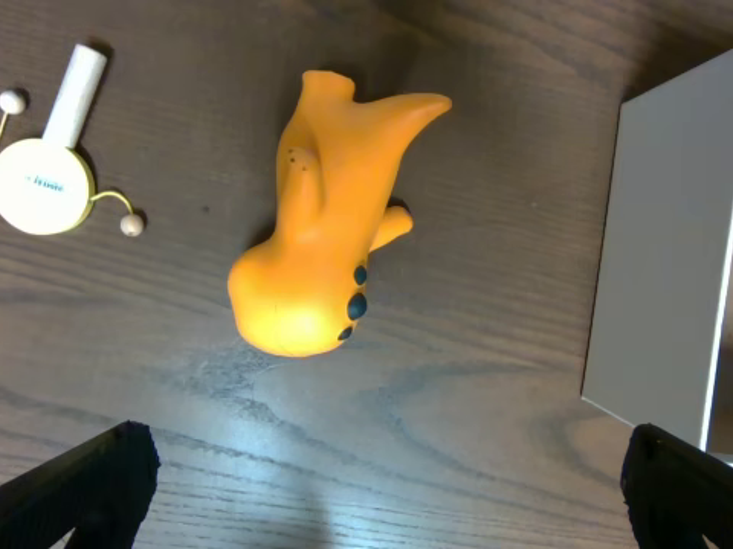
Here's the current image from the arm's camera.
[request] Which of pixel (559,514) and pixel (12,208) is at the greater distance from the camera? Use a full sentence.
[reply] Of pixel (559,514) and pixel (12,208), the camera is farther from pixel (559,514).
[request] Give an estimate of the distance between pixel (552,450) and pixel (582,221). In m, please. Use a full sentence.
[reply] Pixel (552,450) and pixel (582,221) are 0.146 meters apart.
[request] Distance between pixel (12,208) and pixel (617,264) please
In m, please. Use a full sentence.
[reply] Going straight from pixel (12,208) to pixel (617,264) covers 0.335 meters.
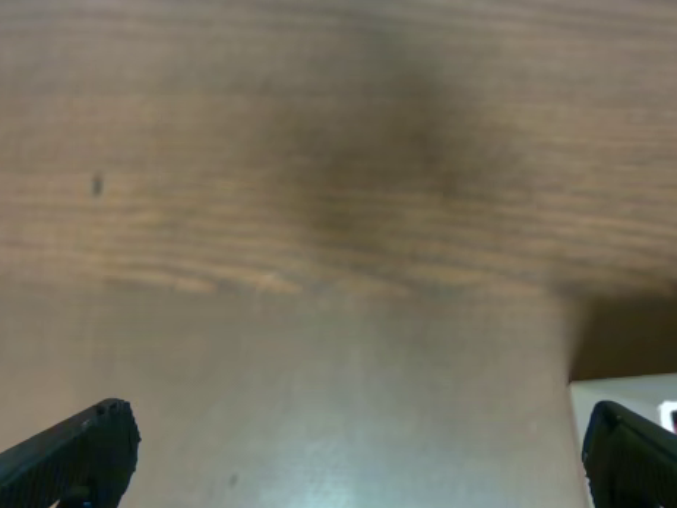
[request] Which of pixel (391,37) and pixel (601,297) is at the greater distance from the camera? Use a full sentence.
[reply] Of pixel (391,37) and pixel (601,297), the camera is farther from pixel (391,37).
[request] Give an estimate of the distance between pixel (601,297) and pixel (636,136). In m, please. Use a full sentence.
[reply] Pixel (601,297) and pixel (636,136) are 0.117 meters apart.
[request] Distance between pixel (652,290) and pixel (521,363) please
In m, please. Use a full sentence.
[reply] Going straight from pixel (652,290) to pixel (521,363) covers 0.100 meters.
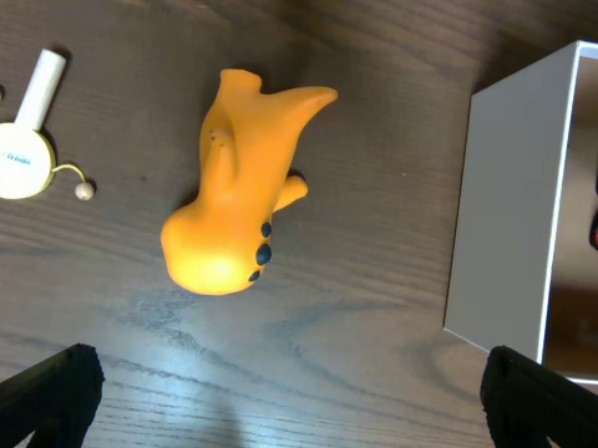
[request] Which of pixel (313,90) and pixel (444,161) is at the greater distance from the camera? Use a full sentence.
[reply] Of pixel (313,90) and pixel (444,161), the camera is farther from pixel (444,161).
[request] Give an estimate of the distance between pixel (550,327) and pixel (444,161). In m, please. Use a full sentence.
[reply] Pixel (550,327) and pixel (444,161) are 0.164 meters apart.
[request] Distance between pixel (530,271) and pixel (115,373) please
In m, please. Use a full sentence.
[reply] Going straight from pixel (530,271) to pixel (115,373) covers 0.279 meters.
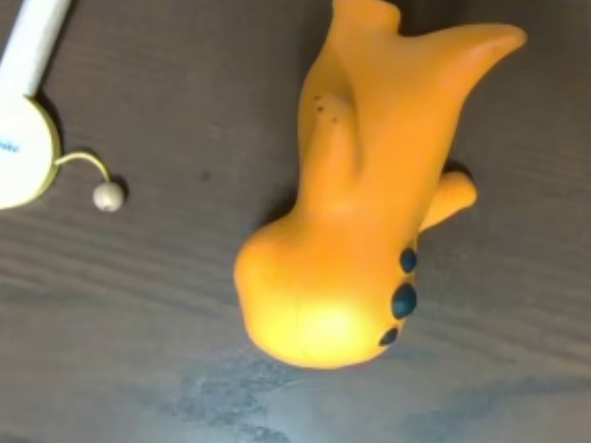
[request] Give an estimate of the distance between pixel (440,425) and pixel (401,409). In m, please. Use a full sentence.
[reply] Pixel (440,425) and pixel (401,409) are 0.019 meters apart.
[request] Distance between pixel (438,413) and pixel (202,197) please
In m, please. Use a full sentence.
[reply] Going straight from pixel (438,413) to pixel (202,197) covers 0.141 meters.
